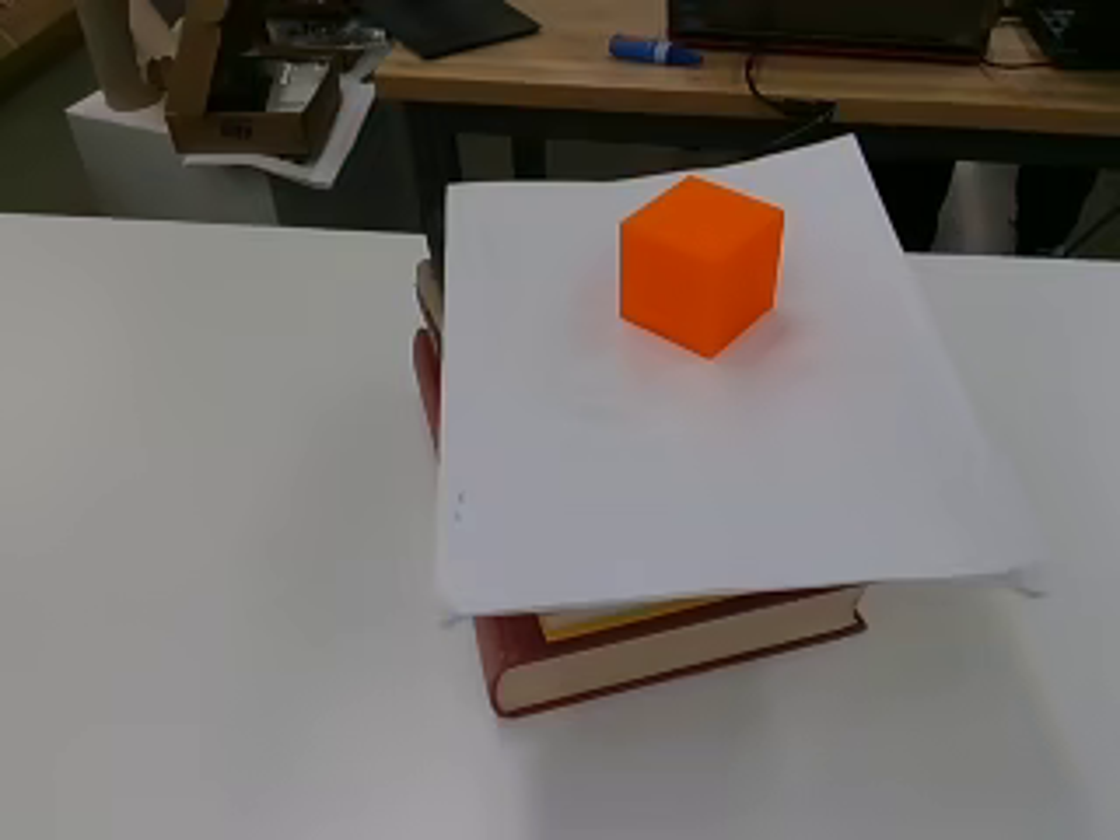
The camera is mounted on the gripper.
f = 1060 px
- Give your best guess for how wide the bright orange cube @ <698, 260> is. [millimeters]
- 68 mm, roughly.
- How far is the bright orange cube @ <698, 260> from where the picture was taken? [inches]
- 16.9 in from the camera.
